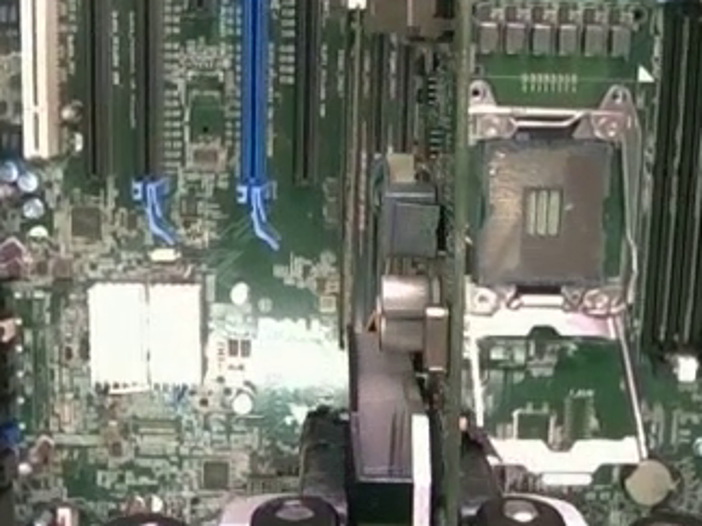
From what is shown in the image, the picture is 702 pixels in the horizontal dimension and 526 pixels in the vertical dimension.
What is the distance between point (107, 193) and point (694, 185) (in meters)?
0.232

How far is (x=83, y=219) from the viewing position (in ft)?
1.102

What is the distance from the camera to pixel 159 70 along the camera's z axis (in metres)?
0.322

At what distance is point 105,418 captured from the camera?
0.355 metres

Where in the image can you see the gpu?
(397, 193)

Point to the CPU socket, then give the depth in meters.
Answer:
(542, 202), 0.338 meters

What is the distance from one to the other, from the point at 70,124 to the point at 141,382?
0.348ft

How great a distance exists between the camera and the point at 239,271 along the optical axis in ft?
1.123

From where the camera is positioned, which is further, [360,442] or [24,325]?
[24,325]

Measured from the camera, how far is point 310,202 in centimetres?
33.7

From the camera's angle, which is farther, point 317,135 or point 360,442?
point 317,135

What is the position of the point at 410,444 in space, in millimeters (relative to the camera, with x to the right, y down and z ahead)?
(9, 27, 132)

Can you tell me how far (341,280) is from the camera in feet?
1.131

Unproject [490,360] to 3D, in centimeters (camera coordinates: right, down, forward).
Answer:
(5.7, 3.9, 35.3)

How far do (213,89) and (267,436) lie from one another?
14.3cm

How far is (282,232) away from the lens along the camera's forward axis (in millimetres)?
339

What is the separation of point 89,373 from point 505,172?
0.608 ft

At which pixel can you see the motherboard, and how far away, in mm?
(200,345), 344 mm

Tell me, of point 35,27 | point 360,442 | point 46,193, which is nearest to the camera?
point 360,442

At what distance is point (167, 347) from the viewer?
34.4 centimetres
